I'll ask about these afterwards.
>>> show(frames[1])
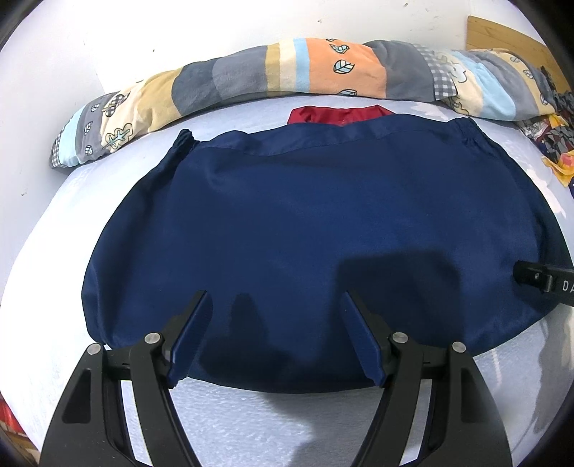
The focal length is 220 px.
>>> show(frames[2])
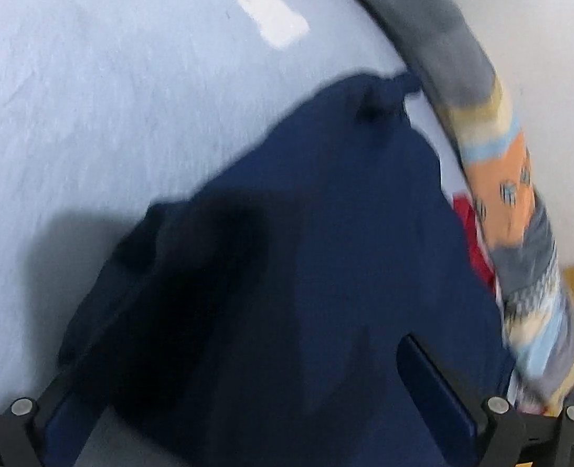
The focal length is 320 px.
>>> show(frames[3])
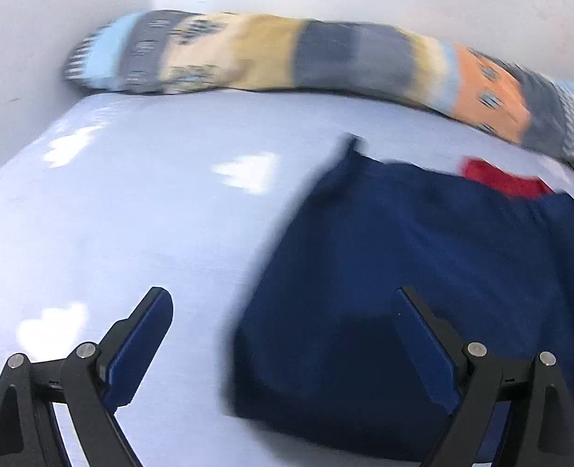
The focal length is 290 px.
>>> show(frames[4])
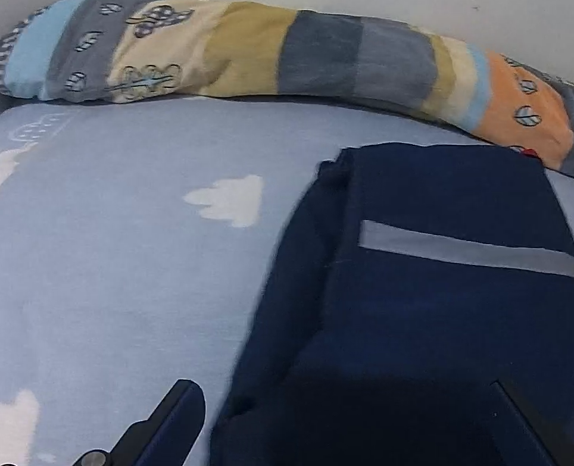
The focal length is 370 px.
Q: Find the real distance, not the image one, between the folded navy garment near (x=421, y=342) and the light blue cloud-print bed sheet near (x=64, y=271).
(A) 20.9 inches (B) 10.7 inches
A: B
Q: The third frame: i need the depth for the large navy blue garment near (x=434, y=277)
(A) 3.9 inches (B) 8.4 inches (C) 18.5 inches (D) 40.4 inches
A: B
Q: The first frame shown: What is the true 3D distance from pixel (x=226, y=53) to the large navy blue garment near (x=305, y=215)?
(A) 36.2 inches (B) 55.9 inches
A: A
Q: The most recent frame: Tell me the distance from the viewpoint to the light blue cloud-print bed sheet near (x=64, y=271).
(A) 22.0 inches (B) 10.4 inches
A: B
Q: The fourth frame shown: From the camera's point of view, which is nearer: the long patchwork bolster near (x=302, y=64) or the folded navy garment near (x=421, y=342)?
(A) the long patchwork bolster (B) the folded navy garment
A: B
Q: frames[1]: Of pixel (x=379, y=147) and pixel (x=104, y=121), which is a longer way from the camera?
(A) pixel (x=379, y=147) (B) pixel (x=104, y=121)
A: B
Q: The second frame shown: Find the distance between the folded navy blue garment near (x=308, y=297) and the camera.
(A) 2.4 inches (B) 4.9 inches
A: B
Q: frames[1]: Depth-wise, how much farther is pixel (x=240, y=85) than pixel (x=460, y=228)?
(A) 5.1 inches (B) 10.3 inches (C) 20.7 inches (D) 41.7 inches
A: B
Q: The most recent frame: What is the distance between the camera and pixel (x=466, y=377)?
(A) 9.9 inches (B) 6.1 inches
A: B
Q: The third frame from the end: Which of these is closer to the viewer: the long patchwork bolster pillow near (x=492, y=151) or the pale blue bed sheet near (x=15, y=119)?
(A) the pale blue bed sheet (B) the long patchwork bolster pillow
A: A
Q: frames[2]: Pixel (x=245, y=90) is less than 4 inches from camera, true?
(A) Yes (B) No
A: B
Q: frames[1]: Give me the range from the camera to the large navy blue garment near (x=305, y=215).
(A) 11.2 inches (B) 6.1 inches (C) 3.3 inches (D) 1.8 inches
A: B
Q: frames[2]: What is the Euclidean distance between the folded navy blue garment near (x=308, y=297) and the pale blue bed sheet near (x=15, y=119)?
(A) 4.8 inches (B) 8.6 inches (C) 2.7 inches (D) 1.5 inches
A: A
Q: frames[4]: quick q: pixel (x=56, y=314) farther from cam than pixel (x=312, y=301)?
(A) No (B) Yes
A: B
